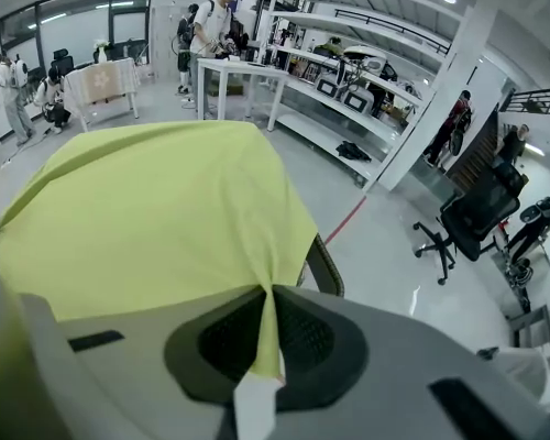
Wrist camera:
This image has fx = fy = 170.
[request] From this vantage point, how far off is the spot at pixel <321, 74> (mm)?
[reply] Roughly 1394 millimetres.
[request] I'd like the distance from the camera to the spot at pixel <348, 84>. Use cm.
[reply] Roughly 115.2 centimetres.
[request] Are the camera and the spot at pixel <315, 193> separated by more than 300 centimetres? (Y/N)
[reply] N.
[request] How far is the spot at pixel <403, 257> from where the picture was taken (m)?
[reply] Roughly 1.222 metres.
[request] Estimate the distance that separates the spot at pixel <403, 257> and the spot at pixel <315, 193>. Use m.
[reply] Roughly 0.969 metres.
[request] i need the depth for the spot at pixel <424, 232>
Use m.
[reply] Roughly 1.503 metres.
